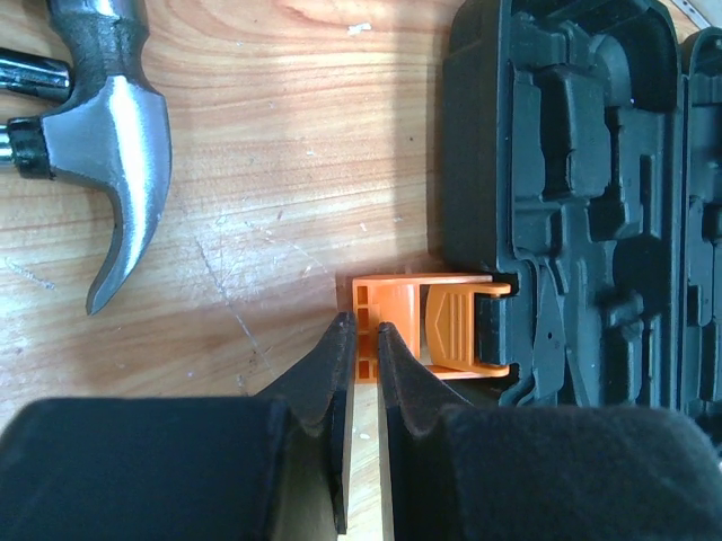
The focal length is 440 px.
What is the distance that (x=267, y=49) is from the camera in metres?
0.128

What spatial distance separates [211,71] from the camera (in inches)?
4.71

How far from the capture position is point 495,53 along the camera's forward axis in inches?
5.33

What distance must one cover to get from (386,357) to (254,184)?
0.064 m

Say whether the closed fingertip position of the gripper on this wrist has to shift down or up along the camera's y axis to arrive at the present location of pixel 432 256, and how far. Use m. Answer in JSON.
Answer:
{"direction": "up", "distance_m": 0.025}

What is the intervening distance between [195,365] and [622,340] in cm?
18.6

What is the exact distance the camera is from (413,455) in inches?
1.63

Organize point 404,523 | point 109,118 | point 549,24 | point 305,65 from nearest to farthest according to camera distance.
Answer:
point 404,523, point 109,118, point 305,65, point 549,24

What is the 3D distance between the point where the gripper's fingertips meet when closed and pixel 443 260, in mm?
45

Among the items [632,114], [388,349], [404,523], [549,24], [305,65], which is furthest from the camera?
[632,114]

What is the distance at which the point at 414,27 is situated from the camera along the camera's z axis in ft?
0.516

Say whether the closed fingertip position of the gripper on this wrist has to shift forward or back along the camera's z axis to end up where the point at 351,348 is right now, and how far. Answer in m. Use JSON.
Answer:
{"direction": "back", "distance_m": 0.037}

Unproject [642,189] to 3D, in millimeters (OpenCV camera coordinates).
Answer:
(133, -41, 211)

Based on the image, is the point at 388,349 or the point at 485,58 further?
the point at 485,58

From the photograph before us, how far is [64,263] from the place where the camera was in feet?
0.342

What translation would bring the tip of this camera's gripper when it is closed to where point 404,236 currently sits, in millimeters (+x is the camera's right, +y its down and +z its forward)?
(14, -33, 12)

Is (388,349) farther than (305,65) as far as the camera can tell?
No

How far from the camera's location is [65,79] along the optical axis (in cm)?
9.3

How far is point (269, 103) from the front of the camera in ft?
0.425

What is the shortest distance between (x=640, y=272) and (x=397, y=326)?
15.0 cm

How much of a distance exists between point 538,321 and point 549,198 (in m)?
0.047

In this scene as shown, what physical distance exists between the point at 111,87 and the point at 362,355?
0.082 meters

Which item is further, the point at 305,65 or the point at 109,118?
the point at 305,65

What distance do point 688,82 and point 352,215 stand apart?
18.9 centimetres

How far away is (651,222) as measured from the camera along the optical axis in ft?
0.705

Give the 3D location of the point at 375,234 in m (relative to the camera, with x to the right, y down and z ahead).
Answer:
(0.002, -0.014, 0.154)

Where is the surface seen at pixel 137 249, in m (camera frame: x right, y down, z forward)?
(-0.051, -0.006, 0.098)
